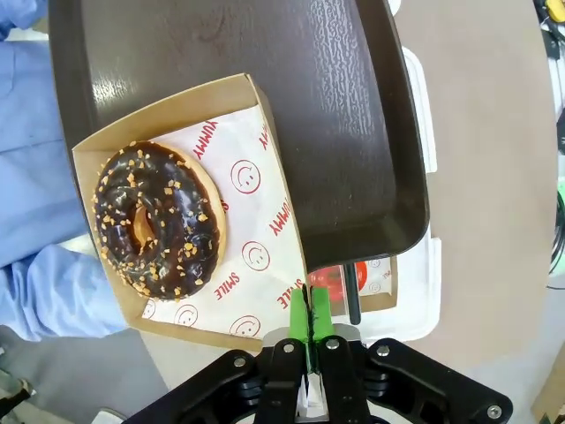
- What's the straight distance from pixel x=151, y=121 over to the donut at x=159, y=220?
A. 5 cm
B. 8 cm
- A.
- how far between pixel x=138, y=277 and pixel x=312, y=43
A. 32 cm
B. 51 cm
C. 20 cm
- C.
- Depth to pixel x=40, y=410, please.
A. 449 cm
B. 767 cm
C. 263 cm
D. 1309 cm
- C.
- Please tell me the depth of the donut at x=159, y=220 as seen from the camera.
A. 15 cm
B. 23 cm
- A.
